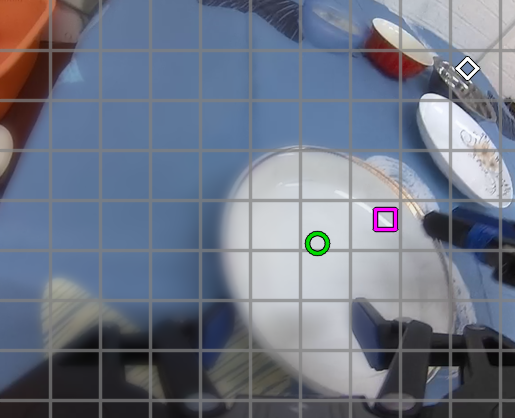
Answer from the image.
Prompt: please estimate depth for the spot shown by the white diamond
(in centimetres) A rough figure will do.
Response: Roughly 69 cm.

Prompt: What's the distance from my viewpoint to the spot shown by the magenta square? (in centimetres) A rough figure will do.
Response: It's about 23 cm away.

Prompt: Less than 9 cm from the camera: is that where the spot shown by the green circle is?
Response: No

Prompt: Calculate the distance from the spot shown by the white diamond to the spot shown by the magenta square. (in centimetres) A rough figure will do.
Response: Roughly 74 cm.

